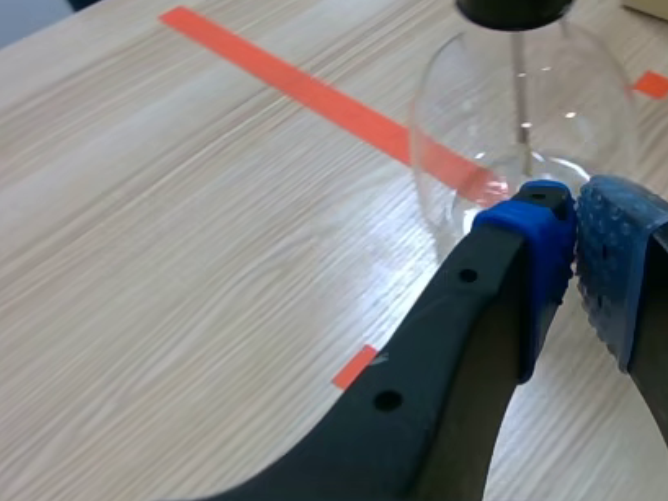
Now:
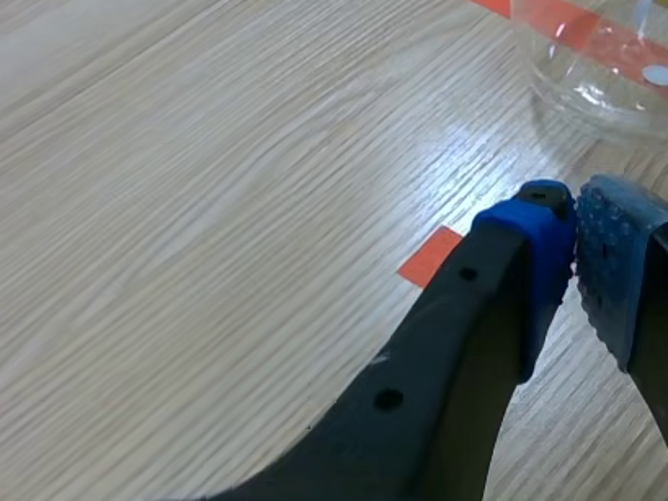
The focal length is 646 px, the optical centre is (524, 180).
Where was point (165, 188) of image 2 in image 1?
[153, 317]
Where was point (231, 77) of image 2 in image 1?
[204, 223]
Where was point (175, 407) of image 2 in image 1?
[165, 490]
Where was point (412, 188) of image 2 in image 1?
[344, 315]
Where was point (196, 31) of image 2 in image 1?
[175, 183]
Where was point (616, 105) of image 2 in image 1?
hidden
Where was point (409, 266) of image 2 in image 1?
[340, 377]
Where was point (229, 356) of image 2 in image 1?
[206, 450]
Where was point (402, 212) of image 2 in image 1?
[337, 334]
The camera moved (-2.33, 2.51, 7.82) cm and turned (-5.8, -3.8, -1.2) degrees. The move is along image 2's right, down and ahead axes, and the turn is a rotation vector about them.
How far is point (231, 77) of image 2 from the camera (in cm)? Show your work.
Match in image 1: (204, 223)
Lens distortion: small
With the camera's turn undone = (204, 223) rotated by (5.8, 3.8, 1.2) degrees = (256, 151)
Shift in y = 151 - 77 = 74 px
Pixels from centre = 151 - 180 = -29 px
Depth = (focal length * move down - pixels from centre * move ahead) / shift = (646 * 2.51 - (-29) * 7.82) / 74 = (1621.46 - (-226.78)) / 74 = 1848.24 / 74 = 25.0 cm
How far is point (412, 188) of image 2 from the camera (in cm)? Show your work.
Match in image 1: (344, 315)
Lens distortion: small
With the camera's turn undone = (344, 315) rotated by (5.8, 3.8, 1.2) degrees = (390, 243)
Shift in y = 243 - 188 = 55 px
Pixels from centre = 243 - 180 = 63 px
Depth = (focal length * move down - pixels from centre * move ahead) / shift = (646 * 2.51 - 63 * 7.82) / 55 = (1621.46 - 492.66) / 55 = 1128.8 / 55 = 20.5 cm
